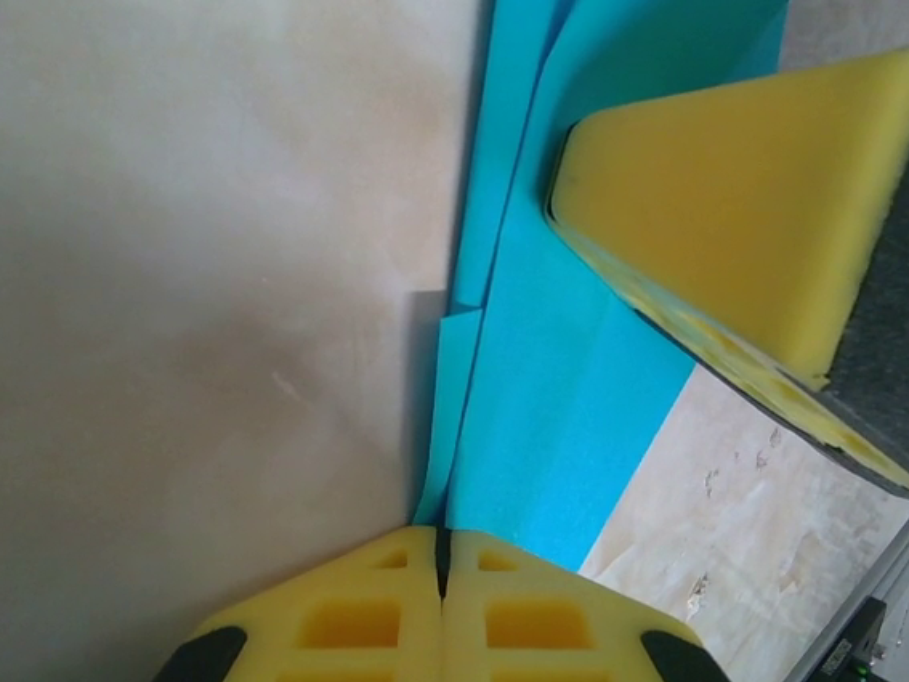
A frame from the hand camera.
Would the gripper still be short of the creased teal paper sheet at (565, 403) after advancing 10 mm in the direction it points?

yes

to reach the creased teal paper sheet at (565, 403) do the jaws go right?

yes

